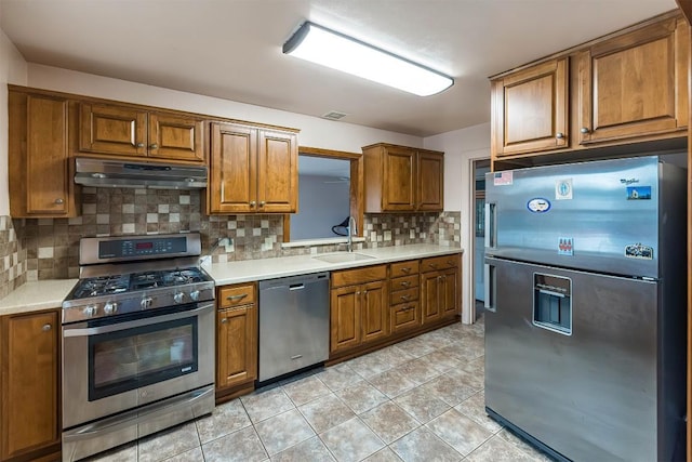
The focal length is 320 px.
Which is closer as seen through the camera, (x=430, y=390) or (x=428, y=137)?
(x=430, y=390)

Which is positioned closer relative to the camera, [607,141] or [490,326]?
[607,141]

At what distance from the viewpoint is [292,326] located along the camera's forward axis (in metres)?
2.55

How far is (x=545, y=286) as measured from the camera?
181 cm

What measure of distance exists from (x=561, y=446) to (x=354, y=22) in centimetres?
255

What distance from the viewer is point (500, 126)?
87.1 inches

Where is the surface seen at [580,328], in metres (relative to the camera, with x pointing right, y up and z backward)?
(1.22, -0.51, -1.65)

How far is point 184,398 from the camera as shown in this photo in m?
2.06

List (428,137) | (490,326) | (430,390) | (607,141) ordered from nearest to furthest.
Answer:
1. (607,141)
2. (490,326)
3. (430,390)
4. (428,137)

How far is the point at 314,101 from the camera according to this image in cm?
288

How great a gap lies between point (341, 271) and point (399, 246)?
58.6 inches

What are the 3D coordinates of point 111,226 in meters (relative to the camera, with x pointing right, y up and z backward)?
(-1.77, 0.03, -2.39)

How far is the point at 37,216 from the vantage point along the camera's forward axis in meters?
1.93

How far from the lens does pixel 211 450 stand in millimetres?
1828

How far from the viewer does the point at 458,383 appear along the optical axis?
255 centimetres

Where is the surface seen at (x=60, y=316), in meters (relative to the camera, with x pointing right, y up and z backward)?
(-1.58, -0.47, -1.74)

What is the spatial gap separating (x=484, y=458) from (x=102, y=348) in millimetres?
2276

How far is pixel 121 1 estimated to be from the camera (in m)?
1.54

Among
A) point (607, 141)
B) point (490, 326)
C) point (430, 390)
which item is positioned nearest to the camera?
point (607, 141)

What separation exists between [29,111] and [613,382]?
11.6 feet

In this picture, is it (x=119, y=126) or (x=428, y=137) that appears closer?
(x=119, y=126)

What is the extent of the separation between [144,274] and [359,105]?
231 cm

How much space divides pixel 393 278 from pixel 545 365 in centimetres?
156
